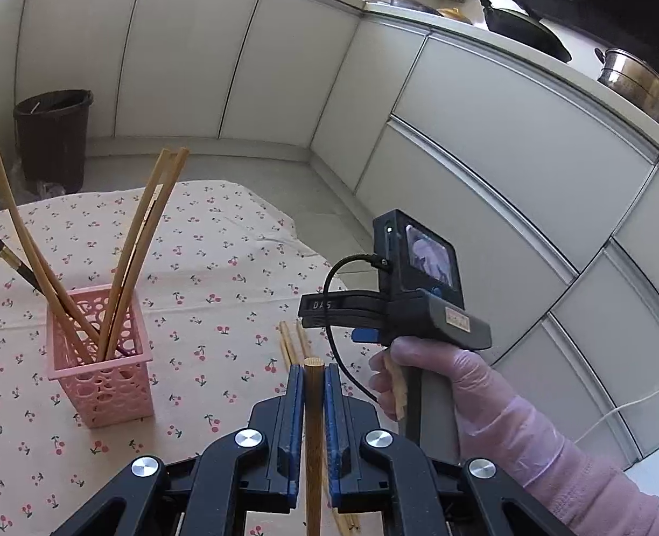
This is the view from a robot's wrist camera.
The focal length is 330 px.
Depth to the spot at pixel (496, 482), please. approximately 2.3 inches
Say the depth of the spot at pixel (278, 201). approximately 44.1 inches
quick q: the spot at pixel (215, 357) farther from cam than the spot at pixel (442, 276)? Reply YES or NO. YES
Say the depth of the spot at pixel (480, 241). approximately 29.8 inches
